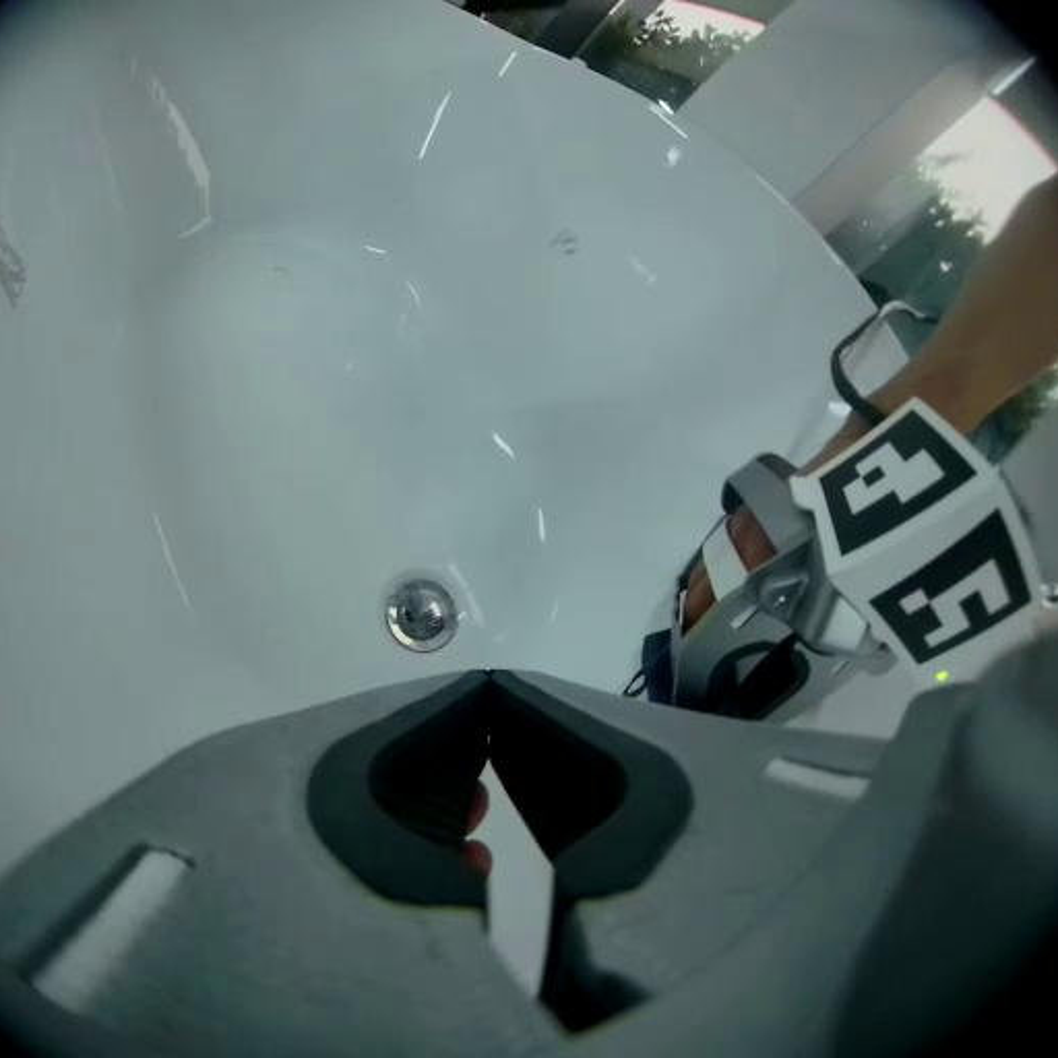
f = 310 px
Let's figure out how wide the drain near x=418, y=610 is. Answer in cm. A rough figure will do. Approximately 7 cm.
